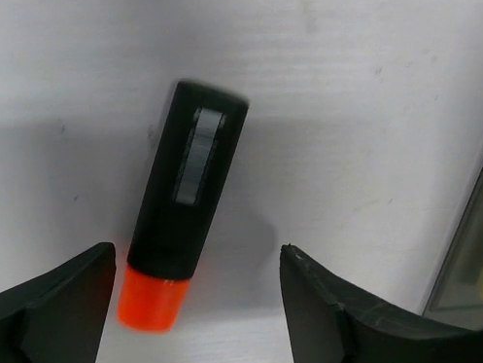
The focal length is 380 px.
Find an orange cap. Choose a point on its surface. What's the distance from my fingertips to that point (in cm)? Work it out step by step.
Where the fingertips would meet: pixel (195, 253), depth ≈ 14.9 cm
Orange cap: pixel (155, 301), depth ≈ 15.4 cm
Forward = object depth - fingertip depth = 15.4 - 14.9 = 0.5 cm
Right of the fingertips ≈ -1.7 cm
Down from the fingertips ≈ 2.0 cm
Total distance = √(forward² + right² + down²) = √(0.5² + (-1.7)² + 2.0²) = 2.7 cm
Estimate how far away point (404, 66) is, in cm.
12.6
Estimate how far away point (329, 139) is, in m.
0.139
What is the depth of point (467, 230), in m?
0.164
